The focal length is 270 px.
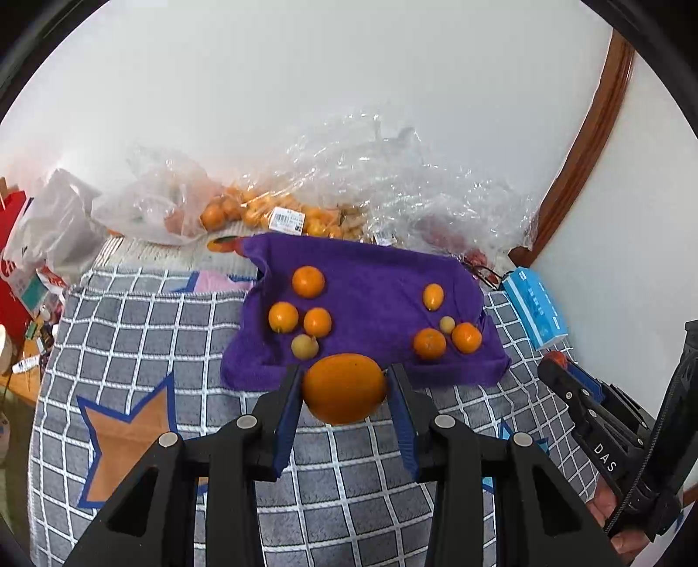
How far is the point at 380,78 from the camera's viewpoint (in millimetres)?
322

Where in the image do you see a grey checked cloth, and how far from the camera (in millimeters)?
(152, 314), 263 millimeters

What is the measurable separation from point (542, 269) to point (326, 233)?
2.038ft

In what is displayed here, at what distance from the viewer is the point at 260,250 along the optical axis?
329 millimetres

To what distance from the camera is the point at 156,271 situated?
0.980ft

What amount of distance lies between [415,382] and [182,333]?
0.270 m

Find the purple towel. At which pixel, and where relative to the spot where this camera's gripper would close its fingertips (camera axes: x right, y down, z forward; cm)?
[371, 279], offset (3.9, -6.9, 26.5)

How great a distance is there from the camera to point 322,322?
0.294 metres

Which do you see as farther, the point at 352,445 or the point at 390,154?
the point at 390,154

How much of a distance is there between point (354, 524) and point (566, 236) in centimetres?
77.1

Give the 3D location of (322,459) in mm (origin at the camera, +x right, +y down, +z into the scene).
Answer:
(-21, 147, 223)

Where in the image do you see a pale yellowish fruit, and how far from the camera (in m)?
[304,347], 0.271 m

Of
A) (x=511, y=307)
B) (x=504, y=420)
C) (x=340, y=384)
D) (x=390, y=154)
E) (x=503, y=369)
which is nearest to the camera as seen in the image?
(x=340, y=384)

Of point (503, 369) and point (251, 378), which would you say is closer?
point (251, 378)

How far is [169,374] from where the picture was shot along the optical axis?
22.9 cm

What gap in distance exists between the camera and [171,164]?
0.226 metres

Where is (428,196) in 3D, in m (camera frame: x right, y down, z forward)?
(0.132, -0.168, 0.388)

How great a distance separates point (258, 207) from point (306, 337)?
246 mm

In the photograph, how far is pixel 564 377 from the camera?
141mm

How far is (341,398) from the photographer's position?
10.0 centimetres
